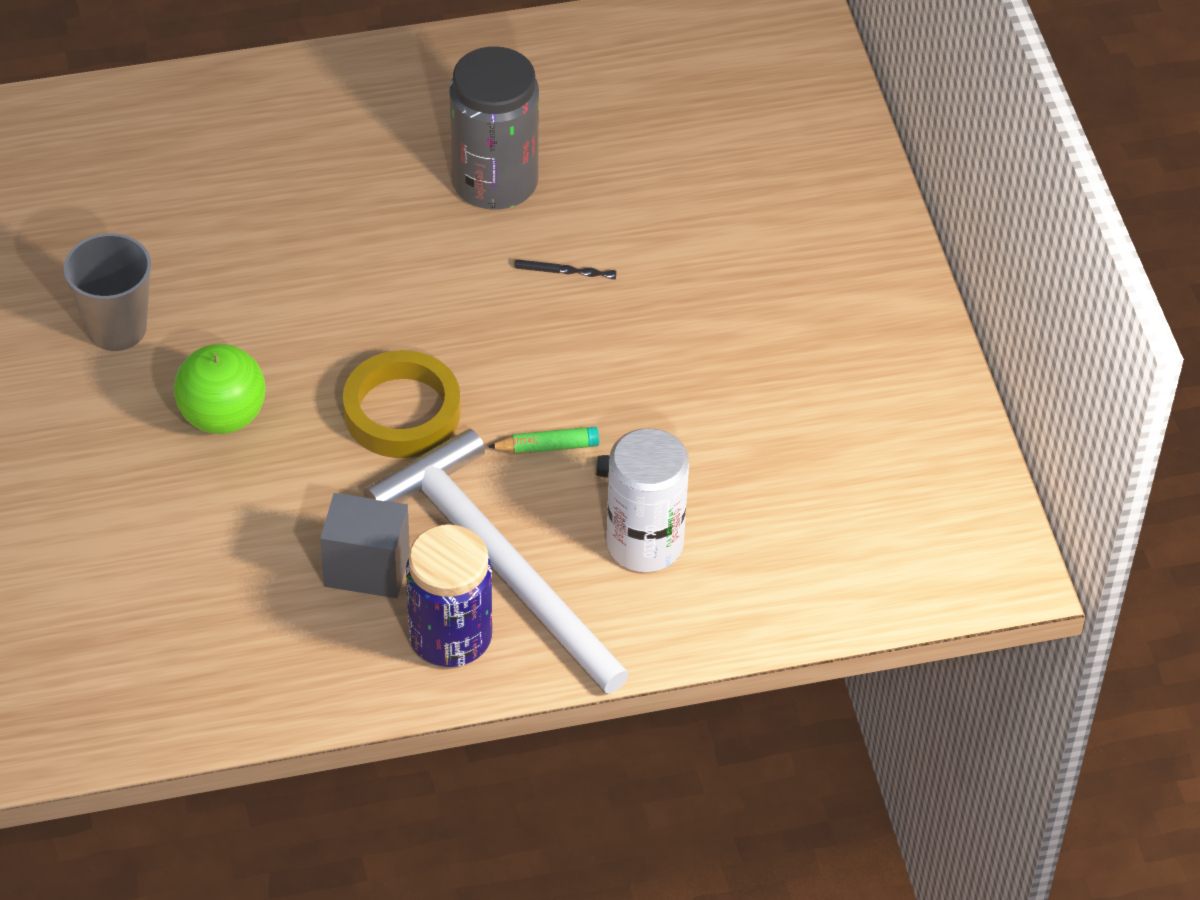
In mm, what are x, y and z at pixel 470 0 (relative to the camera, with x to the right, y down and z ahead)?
(-176, -612, 4421)

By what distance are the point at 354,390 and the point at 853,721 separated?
1062mm

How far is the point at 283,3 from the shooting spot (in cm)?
441.0

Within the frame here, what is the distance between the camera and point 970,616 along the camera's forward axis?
2.741 metres

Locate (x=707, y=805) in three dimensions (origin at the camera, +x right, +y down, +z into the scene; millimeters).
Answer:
(120, 398, 3637)

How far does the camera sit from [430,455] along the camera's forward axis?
2.803 meters

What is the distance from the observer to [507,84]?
9.572 ft

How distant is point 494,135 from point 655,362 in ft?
0.828

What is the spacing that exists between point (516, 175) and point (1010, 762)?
72.7 cm

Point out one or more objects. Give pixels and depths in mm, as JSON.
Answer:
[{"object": "block", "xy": [365, 545], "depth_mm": 2690}, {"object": "jar", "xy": [494, 128], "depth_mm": 2923}]

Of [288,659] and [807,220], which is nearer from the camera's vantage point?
[288,659]

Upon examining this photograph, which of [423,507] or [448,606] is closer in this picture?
[448,606]

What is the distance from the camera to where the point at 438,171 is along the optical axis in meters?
3.044

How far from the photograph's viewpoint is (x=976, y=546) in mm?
2786

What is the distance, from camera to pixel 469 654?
8.809ft

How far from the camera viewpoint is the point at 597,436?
9.294ft

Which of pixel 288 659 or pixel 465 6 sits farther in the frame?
pixel 465 6

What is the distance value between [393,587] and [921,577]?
1.472ft
